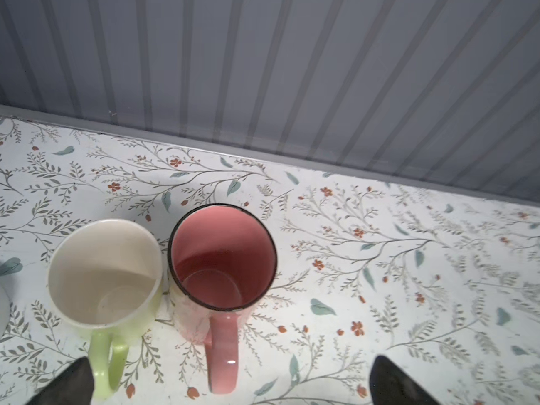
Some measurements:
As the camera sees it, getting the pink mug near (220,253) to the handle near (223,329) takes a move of 0.6 centimetres to the right, 3.5 centimetres down and 10.6 centimetres back.
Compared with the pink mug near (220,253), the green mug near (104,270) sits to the left in the photo.
